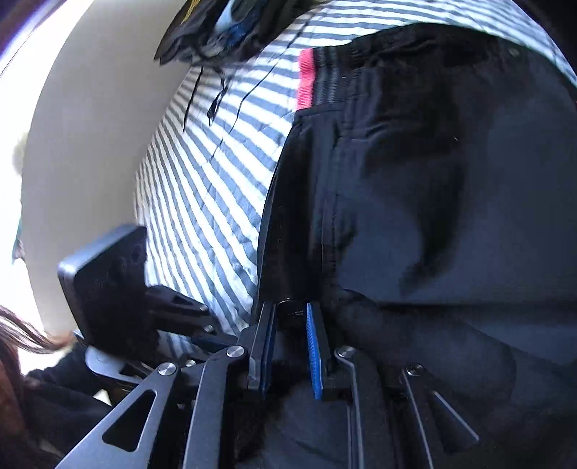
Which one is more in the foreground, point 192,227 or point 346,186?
point 346,186
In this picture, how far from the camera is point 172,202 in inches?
11.3 in
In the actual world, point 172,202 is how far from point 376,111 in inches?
11.1 in
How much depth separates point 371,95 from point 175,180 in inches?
7.7 in
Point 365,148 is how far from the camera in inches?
4.1 in
